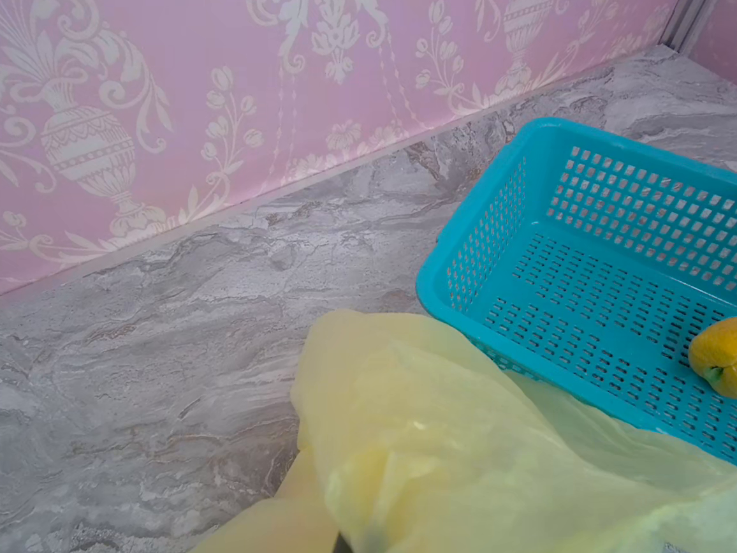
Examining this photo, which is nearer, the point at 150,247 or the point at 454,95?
the point at 150,247

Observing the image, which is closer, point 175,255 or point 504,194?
point 504,194

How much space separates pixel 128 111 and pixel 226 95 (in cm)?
9.9

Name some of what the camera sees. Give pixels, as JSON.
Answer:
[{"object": "plastic bag", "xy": [452, 454]}]

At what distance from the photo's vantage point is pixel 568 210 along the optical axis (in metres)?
0.477

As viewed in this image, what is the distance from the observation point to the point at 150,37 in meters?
0.412

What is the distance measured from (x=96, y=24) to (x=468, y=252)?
1.243 feet

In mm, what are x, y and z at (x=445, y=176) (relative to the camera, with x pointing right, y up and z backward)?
(100, 119, -562)

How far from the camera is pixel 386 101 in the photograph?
1.891 feet

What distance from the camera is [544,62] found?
658 mm

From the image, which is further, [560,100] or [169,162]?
[560,100]

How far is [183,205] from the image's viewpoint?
54.3cm

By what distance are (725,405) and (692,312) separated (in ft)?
0.296

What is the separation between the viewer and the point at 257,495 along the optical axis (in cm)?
35.0

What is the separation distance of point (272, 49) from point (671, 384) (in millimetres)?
496

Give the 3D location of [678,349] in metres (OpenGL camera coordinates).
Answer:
(0.292, -0.065, -0.405)

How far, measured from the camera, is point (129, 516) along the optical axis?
344 millimetres

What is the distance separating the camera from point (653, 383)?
0.386 metres
